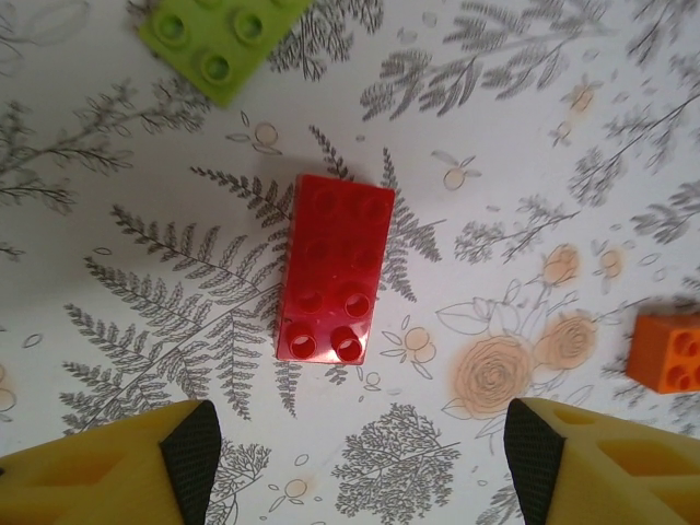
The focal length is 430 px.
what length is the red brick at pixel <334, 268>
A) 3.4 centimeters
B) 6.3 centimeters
B) 6.3 centimeters

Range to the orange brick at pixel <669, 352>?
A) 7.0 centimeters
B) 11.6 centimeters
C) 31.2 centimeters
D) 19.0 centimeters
D) 19.0 centimeters

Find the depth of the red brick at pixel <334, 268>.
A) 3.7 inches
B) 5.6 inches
B) 5.6 inches

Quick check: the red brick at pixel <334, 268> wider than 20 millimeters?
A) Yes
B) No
A) Yes

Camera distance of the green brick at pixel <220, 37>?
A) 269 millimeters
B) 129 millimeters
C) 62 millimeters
B) 129 millimeters

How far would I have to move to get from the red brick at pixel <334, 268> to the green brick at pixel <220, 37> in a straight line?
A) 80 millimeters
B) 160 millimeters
A) 80 millimeters

